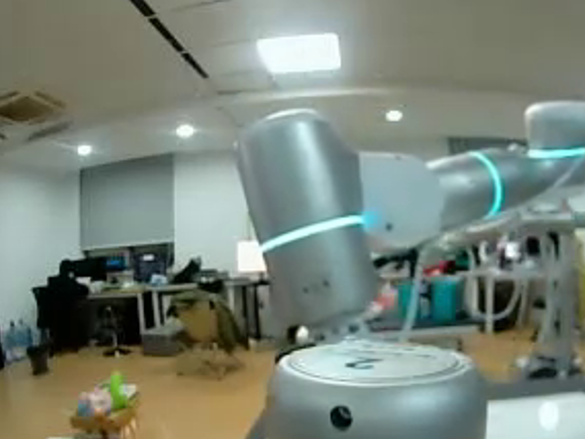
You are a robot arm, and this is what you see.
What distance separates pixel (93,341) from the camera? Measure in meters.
Estimated at 5.083 meters.
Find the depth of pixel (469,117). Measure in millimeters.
About 4506 millimeters from the camera.
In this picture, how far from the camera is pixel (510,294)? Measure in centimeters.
I'd estimate 461.3 centimeters.
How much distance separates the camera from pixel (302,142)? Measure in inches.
I'd estimate 15.0 inches.
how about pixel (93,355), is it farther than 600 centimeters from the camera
no
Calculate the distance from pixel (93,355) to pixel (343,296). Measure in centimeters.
About 503.7 centimeters.
